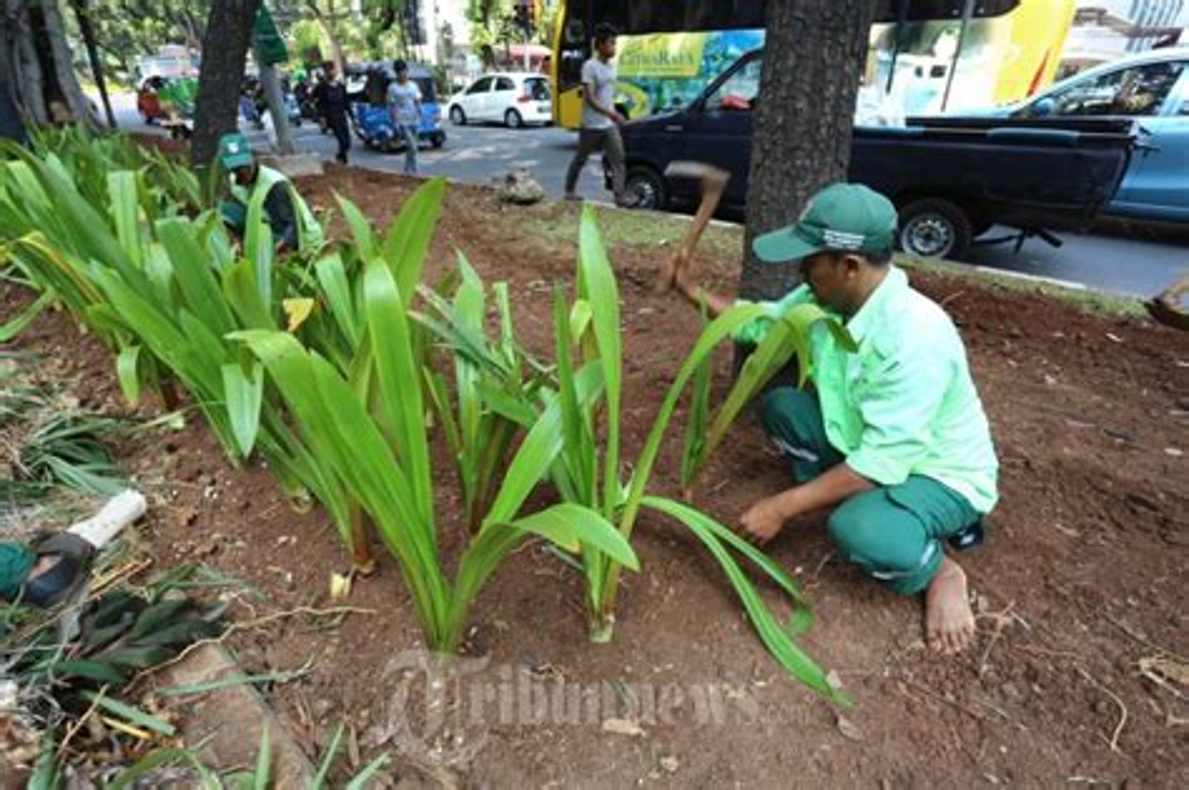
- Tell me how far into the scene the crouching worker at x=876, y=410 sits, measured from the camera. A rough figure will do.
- 145 cm
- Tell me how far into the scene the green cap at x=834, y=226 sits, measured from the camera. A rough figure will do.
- 140 cm
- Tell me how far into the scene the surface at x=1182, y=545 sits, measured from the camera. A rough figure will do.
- 168 cm
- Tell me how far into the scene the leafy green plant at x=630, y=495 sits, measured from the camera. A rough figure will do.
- 133 cm
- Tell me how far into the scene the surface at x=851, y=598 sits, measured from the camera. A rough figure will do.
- 154 cm
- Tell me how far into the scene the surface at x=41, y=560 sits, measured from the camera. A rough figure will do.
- 150 cm
